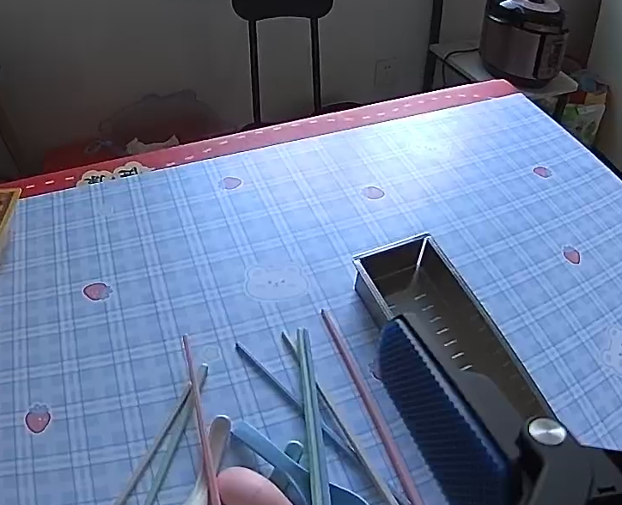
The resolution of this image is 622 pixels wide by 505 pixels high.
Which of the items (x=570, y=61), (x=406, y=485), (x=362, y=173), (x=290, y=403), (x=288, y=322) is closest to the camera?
(x=406, y=485)

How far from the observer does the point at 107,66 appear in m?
1.254

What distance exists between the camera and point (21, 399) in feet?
1.411

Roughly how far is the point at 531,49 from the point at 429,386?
1.550 meters

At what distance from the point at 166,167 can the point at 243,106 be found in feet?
2.977

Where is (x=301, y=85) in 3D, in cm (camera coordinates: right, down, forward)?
(-1.6, -49.8, 154.4)

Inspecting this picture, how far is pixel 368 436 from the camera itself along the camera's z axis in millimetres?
448

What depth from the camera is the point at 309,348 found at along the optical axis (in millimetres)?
499

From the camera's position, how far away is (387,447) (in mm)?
440

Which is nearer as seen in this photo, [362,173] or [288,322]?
[288,322]

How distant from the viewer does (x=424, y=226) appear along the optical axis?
0.631 metres

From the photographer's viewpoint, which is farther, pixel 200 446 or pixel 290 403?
pixel 290 403

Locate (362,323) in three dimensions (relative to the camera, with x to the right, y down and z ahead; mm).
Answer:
(53, 71, 532)

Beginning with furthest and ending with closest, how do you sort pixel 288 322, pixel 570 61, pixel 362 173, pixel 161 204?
pixel 570 61 → pixel 362 173 → pixel 161 204 → pixel 288 322

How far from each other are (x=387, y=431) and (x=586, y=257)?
349mm

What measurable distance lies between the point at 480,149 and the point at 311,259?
13.19 inches

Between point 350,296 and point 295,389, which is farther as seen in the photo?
point 350,296

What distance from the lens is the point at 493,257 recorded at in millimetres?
601

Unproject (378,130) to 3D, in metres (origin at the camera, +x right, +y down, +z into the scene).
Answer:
(0.103, -0.175, 0.763)

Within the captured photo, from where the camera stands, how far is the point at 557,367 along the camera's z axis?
50.2 cm

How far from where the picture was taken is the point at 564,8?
1.821m

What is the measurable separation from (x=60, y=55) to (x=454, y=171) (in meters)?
1.030

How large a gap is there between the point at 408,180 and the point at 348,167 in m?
0.083
